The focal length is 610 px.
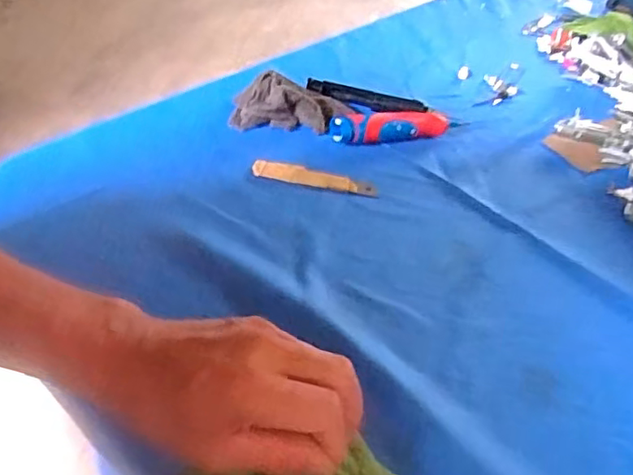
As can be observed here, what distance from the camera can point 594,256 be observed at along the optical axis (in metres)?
0.54

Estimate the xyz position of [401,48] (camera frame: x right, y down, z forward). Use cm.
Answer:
(11.6, -26.3, 81.7)

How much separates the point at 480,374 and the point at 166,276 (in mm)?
239

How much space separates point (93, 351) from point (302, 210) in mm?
247

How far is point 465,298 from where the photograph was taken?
0.49 meters

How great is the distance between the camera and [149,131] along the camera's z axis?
60.6cm

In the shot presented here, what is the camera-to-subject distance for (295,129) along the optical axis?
2.077ft

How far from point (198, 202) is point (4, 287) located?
8.25 inches

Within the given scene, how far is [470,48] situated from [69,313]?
663 mm

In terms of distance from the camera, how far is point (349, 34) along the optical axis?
0.82 metres

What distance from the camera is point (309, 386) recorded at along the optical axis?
324 mm

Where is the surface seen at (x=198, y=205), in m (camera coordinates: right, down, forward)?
(-0.103, -0.030, 0.528)

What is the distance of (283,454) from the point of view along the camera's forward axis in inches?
13.09

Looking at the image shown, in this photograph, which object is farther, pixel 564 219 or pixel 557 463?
pixel 564 219

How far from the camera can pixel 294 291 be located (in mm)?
465

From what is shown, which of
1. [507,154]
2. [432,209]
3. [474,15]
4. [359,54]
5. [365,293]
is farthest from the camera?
[474,15]

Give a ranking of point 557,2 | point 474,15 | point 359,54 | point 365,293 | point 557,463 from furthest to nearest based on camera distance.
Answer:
1. point 557,2
2. point 474,15
3. point 359,54
4. point 365,293
5. point 557,463

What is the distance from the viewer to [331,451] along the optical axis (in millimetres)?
332

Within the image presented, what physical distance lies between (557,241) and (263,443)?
1.131ft

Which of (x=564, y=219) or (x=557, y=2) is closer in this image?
(x=564, y=219)

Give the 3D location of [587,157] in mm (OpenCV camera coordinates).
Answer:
(294, -90, 657)

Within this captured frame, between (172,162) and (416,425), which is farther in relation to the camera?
(172,162)

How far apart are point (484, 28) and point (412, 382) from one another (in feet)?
2.14
